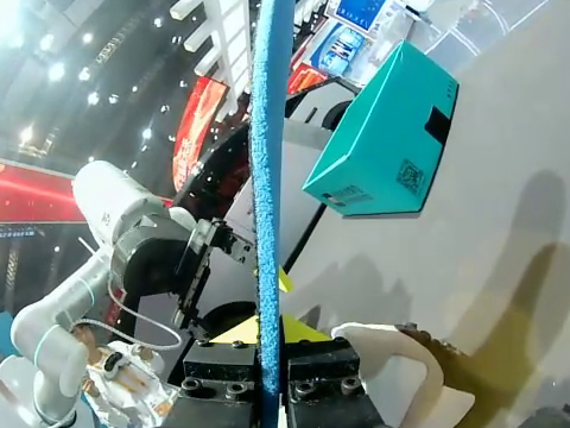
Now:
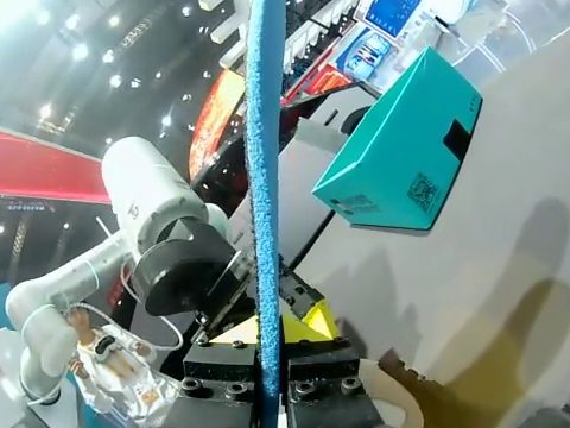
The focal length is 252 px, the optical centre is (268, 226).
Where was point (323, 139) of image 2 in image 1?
[305, 137]
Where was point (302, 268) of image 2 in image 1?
[298, 264]
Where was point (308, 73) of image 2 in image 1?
hidden
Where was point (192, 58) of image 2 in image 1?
[168, 69]
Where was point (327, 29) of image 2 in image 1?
[298, 27]
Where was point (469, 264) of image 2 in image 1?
[461, 238]
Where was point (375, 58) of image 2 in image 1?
[349, 53]
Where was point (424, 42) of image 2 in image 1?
[397, 32]
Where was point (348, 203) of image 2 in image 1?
[340, 196]
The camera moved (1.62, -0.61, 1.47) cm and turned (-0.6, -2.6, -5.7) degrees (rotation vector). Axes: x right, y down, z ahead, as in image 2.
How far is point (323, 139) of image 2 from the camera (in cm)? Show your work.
Same point in image 1: (305, 137)
Lens distortion: small
Without the rotation = (305, 137) rotated by (0.6, 2.6, 5.7) degrees = (326, 138)
Disparity in x = 326 - 323 = 3 px, too small to triangulate
Depth ~ 77.3 cm
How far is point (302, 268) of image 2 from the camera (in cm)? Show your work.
Same point in image 1: (298, 264)
Lens distortion: small
Without the rotation = (298, 264) rotated by (0.6, 2.6, 5.7) degrees = (306, 265)
Disparity in x = 306 - 302 = 4 px, too small to triangulate
Depth ~ 86.2 cm
